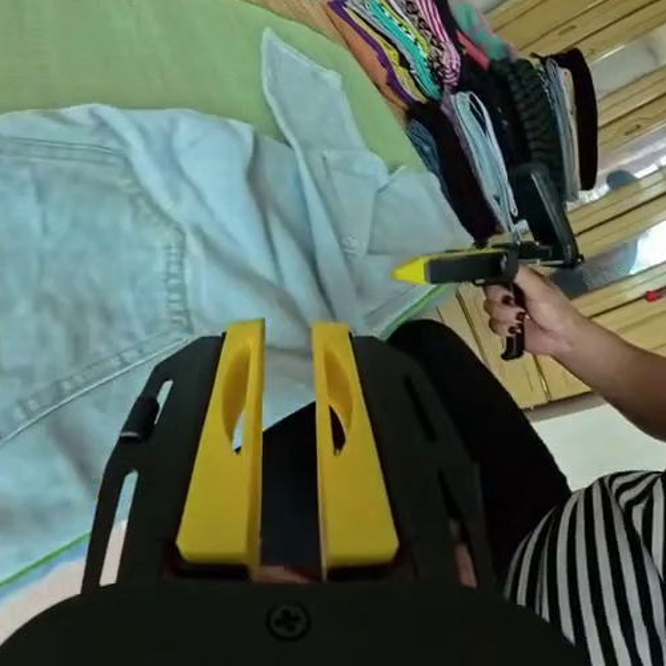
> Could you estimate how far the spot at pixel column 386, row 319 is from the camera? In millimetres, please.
476mm.
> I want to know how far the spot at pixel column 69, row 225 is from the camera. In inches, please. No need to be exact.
9in.
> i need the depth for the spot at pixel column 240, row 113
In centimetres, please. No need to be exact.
43cm.
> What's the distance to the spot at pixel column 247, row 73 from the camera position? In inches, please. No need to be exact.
19in.
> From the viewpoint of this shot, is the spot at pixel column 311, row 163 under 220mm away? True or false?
False.
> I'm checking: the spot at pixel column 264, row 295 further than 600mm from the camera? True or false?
False.
